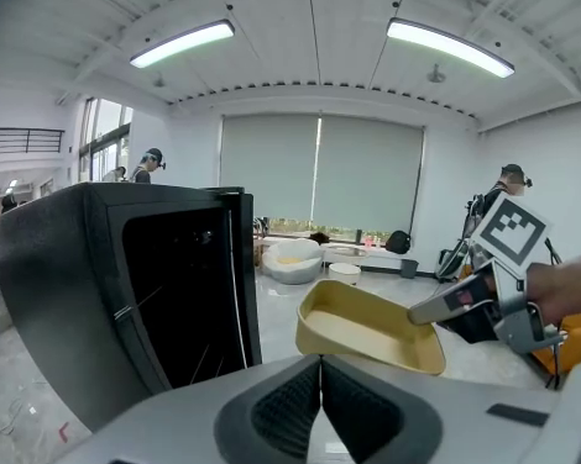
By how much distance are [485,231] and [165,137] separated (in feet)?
14.779

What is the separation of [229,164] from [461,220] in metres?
4.215

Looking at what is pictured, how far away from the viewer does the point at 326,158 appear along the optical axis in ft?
9.914

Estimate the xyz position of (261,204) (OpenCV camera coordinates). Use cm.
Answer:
(-51.5, -49.7, 334.9)

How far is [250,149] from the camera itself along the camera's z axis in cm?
324.0

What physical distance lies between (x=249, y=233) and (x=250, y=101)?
3.380 metres

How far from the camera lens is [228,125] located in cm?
325.8

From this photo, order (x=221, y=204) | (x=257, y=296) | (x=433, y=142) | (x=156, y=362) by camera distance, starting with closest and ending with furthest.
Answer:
(x=156, y=362), (x=221, y=204), (x=257, y=296), (x=433, y=142)

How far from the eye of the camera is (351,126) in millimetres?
2869

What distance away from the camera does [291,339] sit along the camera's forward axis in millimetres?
1294

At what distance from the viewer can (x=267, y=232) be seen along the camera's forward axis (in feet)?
10.797

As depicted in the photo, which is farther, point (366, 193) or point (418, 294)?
point (366, 193)

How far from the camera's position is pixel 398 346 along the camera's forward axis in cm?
20.0

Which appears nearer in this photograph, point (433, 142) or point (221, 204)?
point (221, 204)

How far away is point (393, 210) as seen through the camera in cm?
292.3

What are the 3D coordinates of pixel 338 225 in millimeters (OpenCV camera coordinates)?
(816, -130, 3163)

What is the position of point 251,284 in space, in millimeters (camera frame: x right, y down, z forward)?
(-113, 147, 513)

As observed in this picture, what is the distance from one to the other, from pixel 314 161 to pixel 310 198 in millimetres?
621

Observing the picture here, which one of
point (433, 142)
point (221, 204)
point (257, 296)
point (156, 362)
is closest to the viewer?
point (156, 362)

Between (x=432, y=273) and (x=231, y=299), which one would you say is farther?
(x=432, y=273)

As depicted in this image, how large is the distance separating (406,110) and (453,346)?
130.03 inches

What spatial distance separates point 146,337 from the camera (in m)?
0.153

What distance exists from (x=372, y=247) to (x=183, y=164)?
147.58 inches
